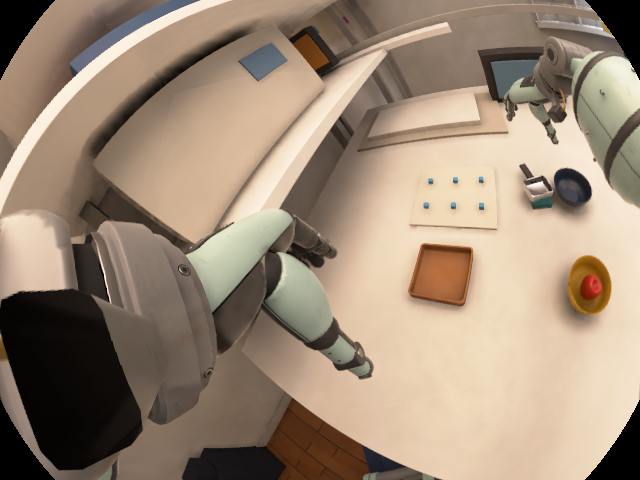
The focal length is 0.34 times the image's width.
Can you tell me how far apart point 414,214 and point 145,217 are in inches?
35.88

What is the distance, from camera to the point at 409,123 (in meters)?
0.753

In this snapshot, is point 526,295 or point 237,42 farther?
point 237,42

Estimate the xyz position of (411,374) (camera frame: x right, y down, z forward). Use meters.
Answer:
(0.186, 0.273, 0.352)

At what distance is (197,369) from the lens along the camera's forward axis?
0.131 ft

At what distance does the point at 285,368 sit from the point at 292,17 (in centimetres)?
134.3

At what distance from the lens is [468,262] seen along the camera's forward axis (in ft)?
1.306

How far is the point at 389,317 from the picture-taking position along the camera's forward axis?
0.455m

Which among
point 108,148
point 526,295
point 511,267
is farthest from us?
point 511,267

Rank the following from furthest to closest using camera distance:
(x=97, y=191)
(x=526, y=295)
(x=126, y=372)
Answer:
(x=97, y=191) > (x=526, y=295) > (x=126, y=372)

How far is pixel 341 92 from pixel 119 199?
81.7 centimetres

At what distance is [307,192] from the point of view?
1185 millimetres

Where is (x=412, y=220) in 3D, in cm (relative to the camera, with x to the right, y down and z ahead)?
(25.2, -5.3, 54.9)

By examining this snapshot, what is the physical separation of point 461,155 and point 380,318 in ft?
1.848

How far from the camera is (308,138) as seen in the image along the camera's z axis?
0.383m

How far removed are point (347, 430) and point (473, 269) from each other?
1.486 ft

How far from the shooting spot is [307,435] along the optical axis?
950mm

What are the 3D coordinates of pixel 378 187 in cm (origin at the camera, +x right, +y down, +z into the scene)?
(20.2, -18.2, 71.2)

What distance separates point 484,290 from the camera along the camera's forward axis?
0.349m

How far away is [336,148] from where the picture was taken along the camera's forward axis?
1334 mm

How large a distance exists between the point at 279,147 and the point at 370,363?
464mm

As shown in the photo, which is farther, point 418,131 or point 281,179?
point 418,131

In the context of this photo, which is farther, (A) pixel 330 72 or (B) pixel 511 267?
(A) pixel 330 72
